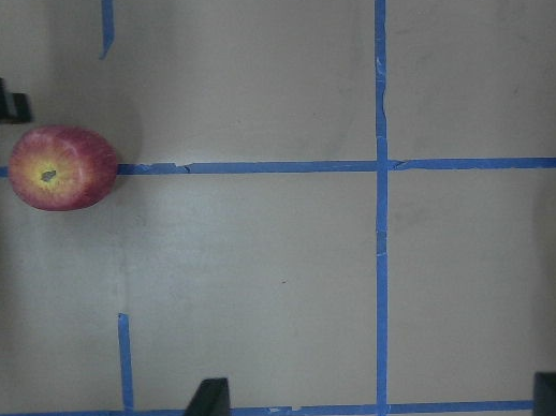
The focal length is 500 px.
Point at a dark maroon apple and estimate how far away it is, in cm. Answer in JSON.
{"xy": [61, 166], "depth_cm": 39.5}
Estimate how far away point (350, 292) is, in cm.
47.6
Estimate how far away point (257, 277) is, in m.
0.471
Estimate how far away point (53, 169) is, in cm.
39.4
